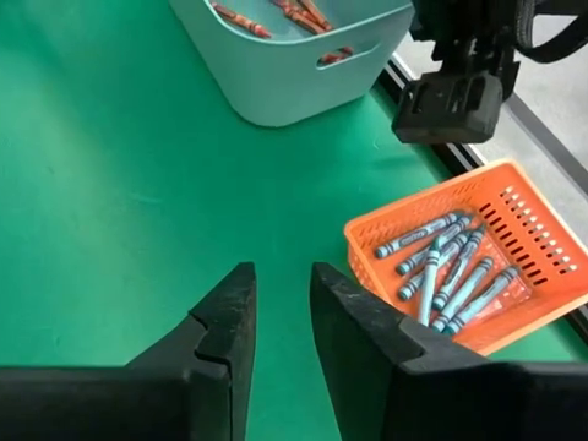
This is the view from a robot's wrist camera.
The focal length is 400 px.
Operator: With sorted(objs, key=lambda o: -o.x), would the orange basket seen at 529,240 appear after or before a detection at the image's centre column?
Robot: before
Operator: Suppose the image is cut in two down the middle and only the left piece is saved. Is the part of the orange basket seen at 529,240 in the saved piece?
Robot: no
